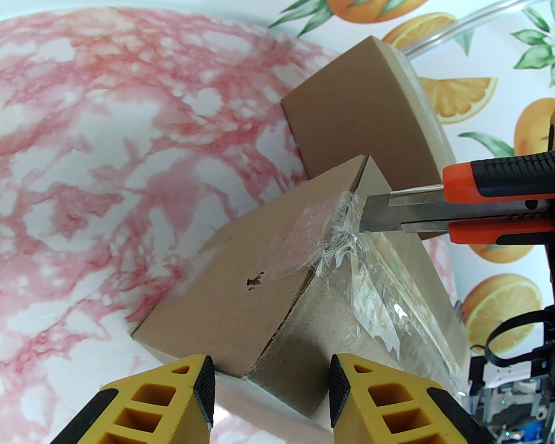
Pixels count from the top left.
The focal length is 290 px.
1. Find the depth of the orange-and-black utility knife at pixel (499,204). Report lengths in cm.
Maybe 7.2 centimeters.
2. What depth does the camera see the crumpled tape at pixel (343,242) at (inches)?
Estimated at 4.3 inches.
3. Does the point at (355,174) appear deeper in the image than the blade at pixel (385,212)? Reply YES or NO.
YES
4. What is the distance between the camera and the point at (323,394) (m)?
Maybe 0.088 meters.
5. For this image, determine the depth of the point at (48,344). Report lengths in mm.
That's 150 millimeters.
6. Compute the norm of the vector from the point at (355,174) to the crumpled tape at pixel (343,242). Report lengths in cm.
Around 4.0 centimeters.
